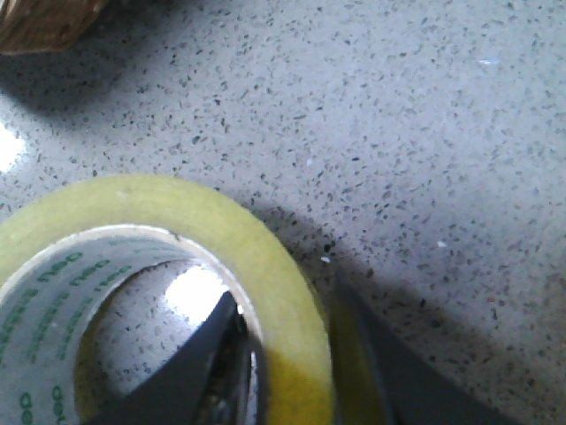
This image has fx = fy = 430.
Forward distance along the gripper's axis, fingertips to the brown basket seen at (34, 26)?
0.059 m in the pointing direction.
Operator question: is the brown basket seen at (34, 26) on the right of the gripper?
nope
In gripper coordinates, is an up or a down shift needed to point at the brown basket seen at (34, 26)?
You'd move up.
